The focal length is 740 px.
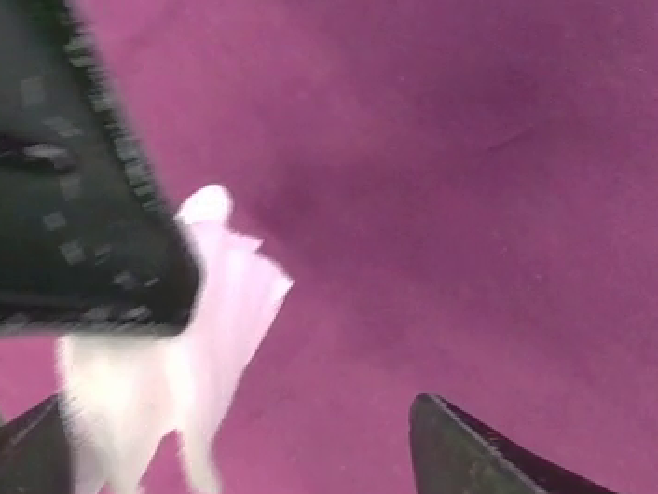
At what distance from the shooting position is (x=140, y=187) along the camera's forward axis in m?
0.105

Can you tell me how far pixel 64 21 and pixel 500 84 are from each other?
125 millimetres

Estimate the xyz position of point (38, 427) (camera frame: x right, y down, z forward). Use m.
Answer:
(-0.048, 0.030, 0.116)

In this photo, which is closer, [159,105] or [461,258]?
[461,258]

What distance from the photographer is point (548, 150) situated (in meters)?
0.189

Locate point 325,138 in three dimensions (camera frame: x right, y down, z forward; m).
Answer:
(-0.002, -0.030, 0.211)

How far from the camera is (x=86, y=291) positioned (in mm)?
100

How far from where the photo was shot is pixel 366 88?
204 millimetres

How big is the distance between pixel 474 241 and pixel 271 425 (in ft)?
0.299

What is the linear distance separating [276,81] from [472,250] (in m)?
0.073

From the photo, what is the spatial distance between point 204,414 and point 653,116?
124mm

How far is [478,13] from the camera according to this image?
0.189 meters

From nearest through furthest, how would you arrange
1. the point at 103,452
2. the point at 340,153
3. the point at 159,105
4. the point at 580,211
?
the point at 103,452 < the point at 580,211 < the point at 340,153 < the point at 159,105

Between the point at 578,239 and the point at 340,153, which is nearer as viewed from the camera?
the point at 578,239

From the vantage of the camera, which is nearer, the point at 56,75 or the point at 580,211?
the point at 56,75

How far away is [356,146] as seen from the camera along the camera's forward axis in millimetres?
208

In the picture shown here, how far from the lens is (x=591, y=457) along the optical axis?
0.653 ft

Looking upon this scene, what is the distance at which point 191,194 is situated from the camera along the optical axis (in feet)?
0.756

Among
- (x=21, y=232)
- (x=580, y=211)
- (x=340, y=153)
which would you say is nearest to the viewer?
(x=21, y=232)

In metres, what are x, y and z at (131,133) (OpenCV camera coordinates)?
(-0.028, -0.016, 0.104)

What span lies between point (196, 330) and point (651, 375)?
0.122m

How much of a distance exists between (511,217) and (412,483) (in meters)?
0.086

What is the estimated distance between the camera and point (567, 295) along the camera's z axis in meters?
0.194
